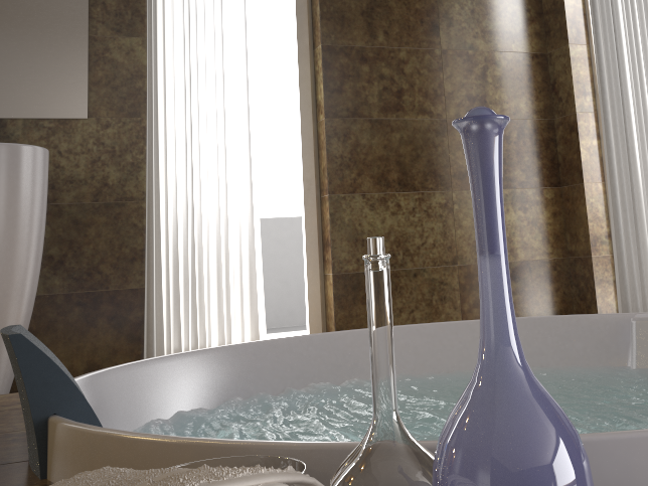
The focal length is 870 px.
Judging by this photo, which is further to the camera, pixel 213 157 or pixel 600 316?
pixel 213 157

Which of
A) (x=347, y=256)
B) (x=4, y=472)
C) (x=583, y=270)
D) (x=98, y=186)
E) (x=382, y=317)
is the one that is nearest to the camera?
(x=382, y=317)

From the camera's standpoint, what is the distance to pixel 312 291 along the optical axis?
4111 millimetres

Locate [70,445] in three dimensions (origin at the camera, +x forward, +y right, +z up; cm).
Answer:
(130, -34, -27)

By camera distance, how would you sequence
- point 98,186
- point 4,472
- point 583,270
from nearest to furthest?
point 4,472 < point 98,186 < point 583,270

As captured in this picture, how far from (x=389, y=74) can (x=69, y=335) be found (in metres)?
1.82

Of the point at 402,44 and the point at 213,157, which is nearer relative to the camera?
the point at 213,157

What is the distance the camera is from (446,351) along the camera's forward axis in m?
2.62

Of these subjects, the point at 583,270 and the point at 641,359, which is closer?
the point at 641,359

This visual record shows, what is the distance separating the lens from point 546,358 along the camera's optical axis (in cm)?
255

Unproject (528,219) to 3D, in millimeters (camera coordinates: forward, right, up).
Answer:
(4375, 1032, 113)

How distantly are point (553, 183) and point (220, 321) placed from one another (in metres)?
1.83

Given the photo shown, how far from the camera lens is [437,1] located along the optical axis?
4267 millimetres

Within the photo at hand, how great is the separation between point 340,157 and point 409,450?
3257 millimetres

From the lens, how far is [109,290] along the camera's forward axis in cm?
373

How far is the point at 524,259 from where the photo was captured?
14.3ft

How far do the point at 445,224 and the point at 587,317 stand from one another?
5.56 feet

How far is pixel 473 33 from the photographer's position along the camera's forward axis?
4322 millimetres

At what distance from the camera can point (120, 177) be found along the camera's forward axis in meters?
3.76

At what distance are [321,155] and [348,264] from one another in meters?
0.52

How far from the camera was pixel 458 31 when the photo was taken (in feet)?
14.1

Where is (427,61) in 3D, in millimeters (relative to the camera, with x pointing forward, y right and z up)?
(4232, 510, 893)

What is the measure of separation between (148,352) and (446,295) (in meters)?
1.39
